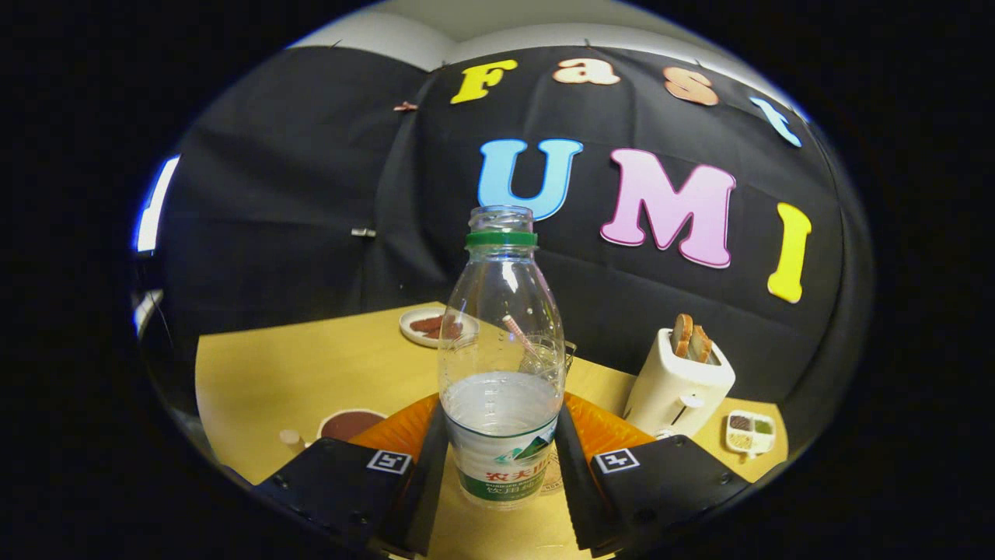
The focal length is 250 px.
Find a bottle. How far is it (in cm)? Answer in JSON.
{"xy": [502, 372], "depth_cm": 9.3}
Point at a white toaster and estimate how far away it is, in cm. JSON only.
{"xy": [682, 386], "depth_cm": 23.4}
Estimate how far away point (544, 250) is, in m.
0.682
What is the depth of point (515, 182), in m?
0.705
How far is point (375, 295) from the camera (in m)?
1.014
